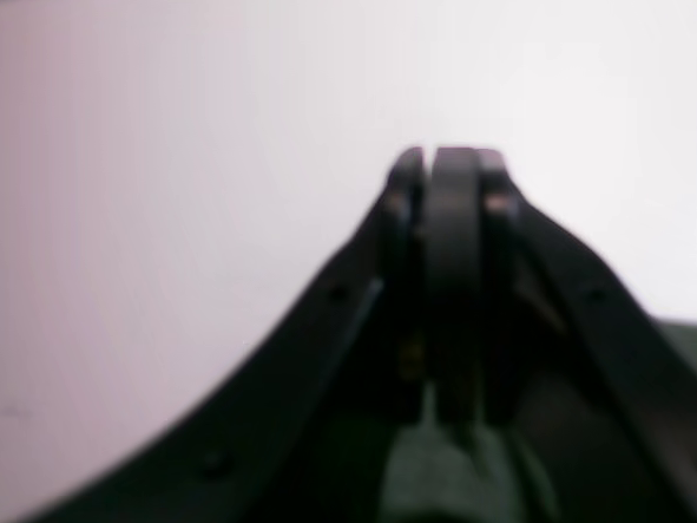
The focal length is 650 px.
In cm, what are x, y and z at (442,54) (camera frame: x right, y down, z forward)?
(5.3, -11.4, 35.2)

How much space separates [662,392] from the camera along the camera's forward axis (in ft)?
0.202

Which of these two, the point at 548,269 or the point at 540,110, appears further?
the point at 540,110

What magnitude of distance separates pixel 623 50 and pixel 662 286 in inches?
5.73

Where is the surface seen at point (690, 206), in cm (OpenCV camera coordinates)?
(15.5, -2.5, 27.1)

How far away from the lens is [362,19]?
0.379 m

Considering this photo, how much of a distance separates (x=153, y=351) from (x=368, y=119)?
15.0 centimetres

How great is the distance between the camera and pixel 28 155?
377 mm

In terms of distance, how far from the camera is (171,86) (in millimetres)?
381

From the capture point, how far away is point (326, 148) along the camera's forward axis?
1.096 feet

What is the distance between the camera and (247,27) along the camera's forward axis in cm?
39.5

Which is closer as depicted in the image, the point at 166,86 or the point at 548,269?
the point at 548,269

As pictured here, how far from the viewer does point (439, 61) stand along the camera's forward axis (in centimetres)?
35.0

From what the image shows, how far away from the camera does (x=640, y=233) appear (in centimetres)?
27.0

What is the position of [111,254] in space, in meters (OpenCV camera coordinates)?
(-0.108, -0.004, 0.330)

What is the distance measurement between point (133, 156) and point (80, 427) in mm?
141

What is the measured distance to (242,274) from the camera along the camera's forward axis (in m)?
0.307

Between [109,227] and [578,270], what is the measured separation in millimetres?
294

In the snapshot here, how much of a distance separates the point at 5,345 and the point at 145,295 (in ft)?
0.206

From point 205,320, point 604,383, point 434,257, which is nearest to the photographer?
point 604,383

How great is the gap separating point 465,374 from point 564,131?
0.806 feet

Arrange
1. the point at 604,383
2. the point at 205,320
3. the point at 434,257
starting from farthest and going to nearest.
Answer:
the point at 205,320, the point at 434,257, the point at 604,383

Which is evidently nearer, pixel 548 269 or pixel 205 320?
pixel 548 269
